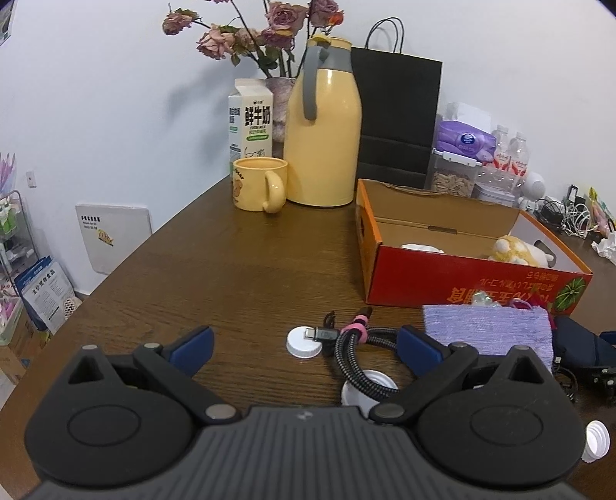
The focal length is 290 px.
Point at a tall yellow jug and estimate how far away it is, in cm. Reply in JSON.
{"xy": [323, 112], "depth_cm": 42.3}
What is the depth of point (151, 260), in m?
0.332
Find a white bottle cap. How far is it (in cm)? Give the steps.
Position in the image: (302, 348)
Edges: (291, 329), (312, 357)
Apparent span = √((312 − 291)² + (357 − 329)²) = 35 px
True span ≈ 2.9 cm
Depth = focal length × true span ÷ apparent span = 290 × 2.9 ÷ 35 = 24.0 cm
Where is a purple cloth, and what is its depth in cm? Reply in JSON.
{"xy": [491, 329], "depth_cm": 18.3}
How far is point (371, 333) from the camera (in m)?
0.241
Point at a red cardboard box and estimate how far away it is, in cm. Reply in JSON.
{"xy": [392, 215], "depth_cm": 46.7}
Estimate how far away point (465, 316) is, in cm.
18.4
